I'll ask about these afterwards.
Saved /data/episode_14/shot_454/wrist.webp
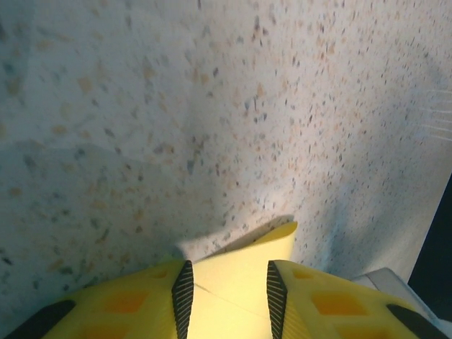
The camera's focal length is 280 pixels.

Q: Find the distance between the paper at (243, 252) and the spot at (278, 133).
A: Somewhere around 50 millimeters.
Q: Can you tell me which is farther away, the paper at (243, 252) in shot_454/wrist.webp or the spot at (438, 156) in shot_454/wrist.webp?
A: The spot at (438, 156) in shot_454/wrist.webp sits farther back.
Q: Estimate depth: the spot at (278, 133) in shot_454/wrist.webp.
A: About 106 millimeters.
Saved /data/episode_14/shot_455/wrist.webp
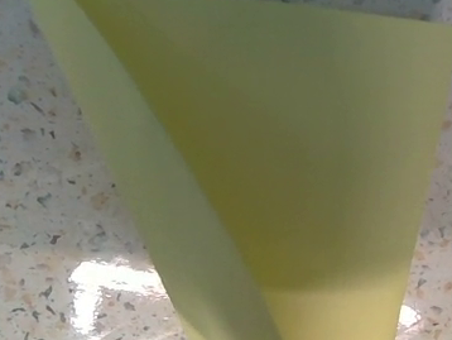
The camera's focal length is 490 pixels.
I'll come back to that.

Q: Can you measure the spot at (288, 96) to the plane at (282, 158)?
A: I'd say 14 millimeters.
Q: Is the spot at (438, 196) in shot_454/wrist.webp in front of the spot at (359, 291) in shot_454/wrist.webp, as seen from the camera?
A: no
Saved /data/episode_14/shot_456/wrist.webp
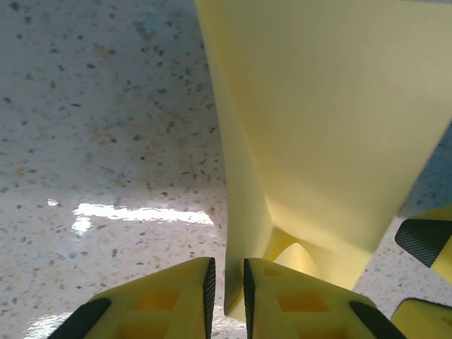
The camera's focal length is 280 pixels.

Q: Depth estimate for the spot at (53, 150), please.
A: 103 millimeters, roughly.
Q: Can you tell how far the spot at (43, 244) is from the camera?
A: That's 113 millimeters.
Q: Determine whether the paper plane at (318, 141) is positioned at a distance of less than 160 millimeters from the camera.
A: yes
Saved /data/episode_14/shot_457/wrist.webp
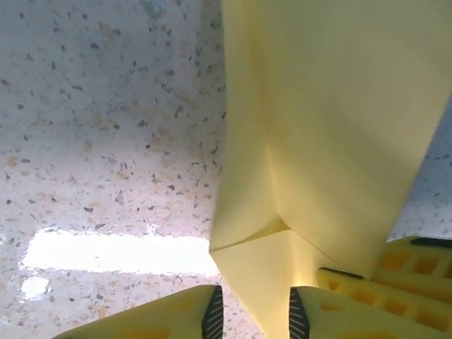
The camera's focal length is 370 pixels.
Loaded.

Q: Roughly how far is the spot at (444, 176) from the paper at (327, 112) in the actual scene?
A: Somewhere around 97 millimeters.
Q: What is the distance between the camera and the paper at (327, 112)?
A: Maybe 119 millimeters.
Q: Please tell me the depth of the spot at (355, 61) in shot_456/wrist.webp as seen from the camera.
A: It's about 120 millimeters away.
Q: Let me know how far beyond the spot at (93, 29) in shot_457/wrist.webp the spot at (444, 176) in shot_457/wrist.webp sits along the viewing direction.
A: Just about 52 millimeters.
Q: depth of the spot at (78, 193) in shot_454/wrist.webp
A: Somewhere near 62 millimeters.
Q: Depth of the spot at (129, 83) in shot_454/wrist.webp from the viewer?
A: Estimated at 62 millimeters.
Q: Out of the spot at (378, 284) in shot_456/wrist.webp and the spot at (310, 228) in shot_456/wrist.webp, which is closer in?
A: The spot at (310, 228) in shot_456/wrist.webp is closest.
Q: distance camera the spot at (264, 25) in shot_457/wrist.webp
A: Somewhere near 122 millimeters.
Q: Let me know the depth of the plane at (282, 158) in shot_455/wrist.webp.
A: I'd estimate 110 millimeters.
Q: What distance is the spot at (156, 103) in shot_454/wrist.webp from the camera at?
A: Looks like 69 millimeters.
